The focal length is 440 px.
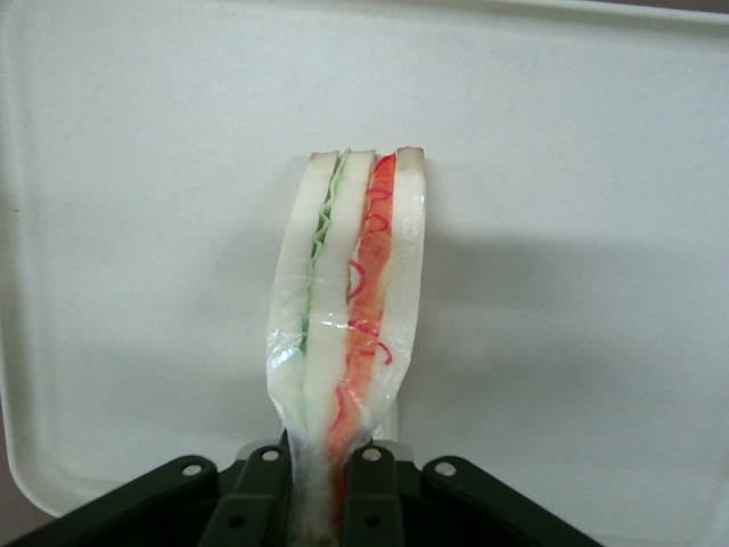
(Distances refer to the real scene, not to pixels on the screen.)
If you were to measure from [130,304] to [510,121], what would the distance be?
0.19m

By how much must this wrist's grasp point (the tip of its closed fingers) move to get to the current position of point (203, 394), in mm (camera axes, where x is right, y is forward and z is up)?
(-71, 60, -6)

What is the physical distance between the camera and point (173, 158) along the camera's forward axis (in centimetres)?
19.6

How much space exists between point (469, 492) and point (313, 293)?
0.07 m

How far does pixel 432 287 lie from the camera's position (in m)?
0.20

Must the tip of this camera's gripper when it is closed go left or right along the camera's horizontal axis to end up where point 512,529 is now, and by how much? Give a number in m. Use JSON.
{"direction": "right", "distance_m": 0.041}

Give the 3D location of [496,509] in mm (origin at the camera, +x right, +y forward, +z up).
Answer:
(28, 95, -50)

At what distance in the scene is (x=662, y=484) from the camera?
0.740 feet

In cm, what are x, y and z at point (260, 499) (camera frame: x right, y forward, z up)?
(-2.3, 9.3, -4.7)

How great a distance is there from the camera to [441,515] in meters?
0.10

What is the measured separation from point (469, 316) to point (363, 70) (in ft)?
0.39

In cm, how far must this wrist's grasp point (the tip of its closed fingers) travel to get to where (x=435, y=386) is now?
7.0

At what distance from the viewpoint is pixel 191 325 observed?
215 mm

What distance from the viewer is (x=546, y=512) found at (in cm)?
9.5

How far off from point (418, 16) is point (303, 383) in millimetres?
150

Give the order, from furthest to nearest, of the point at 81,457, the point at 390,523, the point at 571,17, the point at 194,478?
1. the point at 81,457
2. the point at 571,17
3. the point at 194,478
4. the point at 390,523

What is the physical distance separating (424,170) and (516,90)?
54 mm

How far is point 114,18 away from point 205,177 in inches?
2.83

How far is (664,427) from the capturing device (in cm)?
21.8

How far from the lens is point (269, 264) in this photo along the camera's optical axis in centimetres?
20.6

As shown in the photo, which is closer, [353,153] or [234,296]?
[353,153]

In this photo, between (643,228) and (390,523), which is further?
(643,228)

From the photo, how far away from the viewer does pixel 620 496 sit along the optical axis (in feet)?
0.75

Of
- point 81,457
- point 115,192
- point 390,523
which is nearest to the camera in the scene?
point 390,523

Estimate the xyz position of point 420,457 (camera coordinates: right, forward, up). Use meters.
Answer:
(0.027, 0.227, -0.092)

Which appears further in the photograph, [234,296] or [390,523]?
[234,296]

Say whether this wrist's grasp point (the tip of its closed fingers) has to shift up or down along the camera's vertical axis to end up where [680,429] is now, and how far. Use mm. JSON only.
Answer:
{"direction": "down", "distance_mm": 22}
